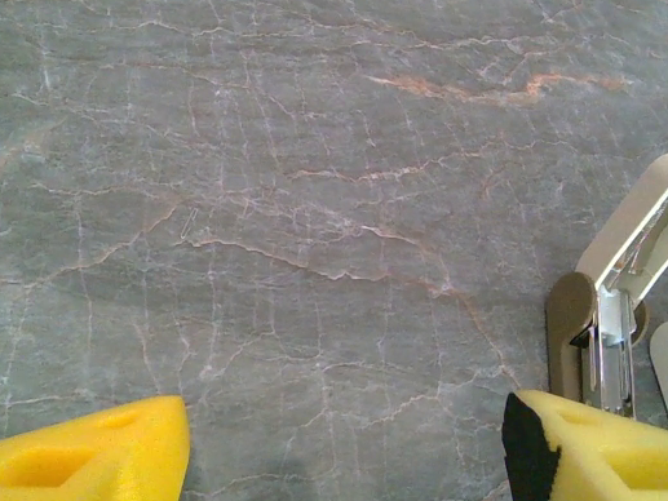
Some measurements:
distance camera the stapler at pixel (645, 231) approx. 18.4 centimeters
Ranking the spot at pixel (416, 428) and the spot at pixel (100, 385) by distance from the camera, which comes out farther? the spot at pixel (416, 428)
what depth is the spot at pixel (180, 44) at approx. 20.4 centimeters
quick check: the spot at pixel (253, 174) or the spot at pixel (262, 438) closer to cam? the spot at pixel (262, 438)
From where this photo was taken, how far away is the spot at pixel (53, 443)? approx. 7.4 centimeters
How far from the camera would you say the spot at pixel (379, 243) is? approx. 19.6 centimeters
